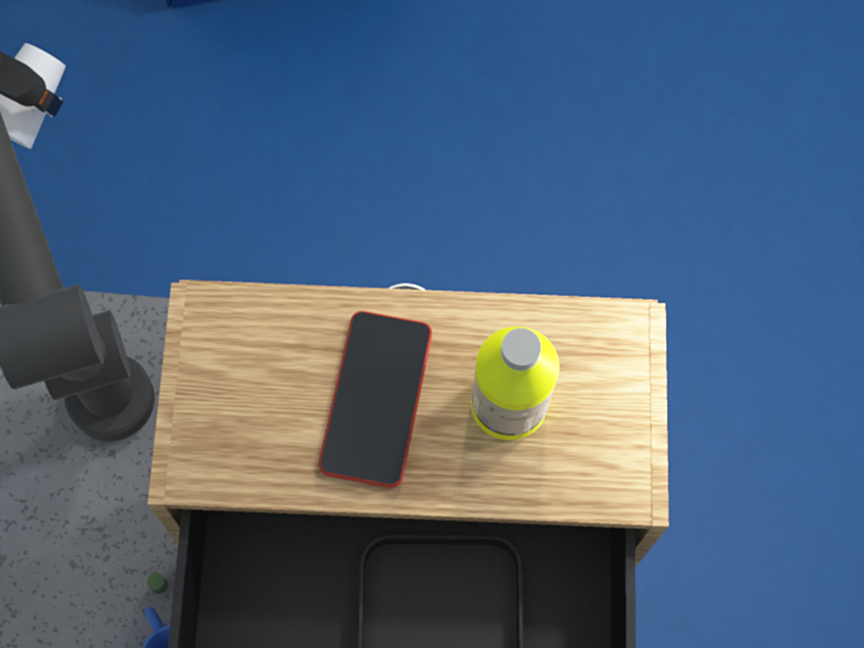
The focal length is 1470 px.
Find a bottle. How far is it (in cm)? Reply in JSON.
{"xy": [513, 382], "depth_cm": 112.9}
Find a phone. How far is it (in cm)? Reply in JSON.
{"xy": [375, 400], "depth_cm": 124.1}
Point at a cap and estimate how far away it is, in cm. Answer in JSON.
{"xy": [157, 583], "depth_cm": 173.6}
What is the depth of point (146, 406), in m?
1.80
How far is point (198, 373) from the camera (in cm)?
125.6
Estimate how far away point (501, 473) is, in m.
1.23
